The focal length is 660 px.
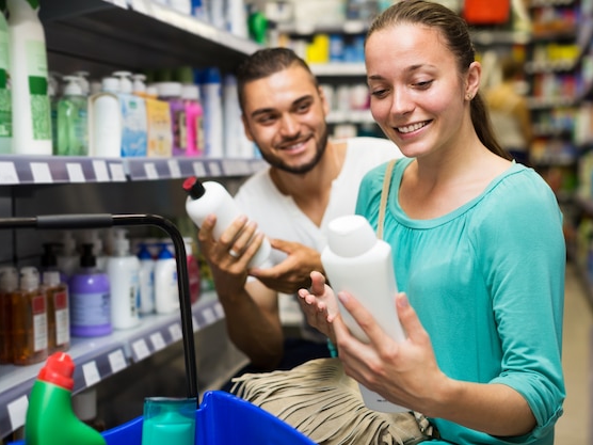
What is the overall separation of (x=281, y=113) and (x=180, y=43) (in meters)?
0.82

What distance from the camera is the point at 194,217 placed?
66.0 inches

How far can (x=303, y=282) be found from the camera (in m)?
1.93

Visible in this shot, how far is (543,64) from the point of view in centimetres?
834

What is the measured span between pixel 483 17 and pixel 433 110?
228 inches

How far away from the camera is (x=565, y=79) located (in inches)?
330

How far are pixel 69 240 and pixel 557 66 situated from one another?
7.67 m

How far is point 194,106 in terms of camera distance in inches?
101

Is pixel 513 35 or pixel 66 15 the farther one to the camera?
pixel 513 35

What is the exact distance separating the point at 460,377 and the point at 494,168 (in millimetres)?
399

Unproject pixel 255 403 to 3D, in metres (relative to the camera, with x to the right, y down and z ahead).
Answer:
(-0.08, 0.34, 1.25)

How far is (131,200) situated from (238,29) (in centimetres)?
85

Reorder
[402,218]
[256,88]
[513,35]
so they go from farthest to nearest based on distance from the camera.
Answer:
[513,35], [256,88], [402,218]

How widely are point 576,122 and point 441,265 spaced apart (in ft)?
23.3

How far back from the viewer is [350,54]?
5.64 meters

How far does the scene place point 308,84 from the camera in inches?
86.7

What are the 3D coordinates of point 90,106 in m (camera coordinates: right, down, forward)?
(-0.62, -0.35, 1.98)

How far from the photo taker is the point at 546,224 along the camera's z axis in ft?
3.69

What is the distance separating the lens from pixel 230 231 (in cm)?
167

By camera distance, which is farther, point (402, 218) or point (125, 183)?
point (125, 183)

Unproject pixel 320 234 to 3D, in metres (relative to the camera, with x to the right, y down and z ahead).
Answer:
(0.08, 0.04, 2.21)

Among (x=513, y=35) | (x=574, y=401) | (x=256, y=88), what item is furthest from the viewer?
(x=513, y=35)

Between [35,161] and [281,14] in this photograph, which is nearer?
[35,161]
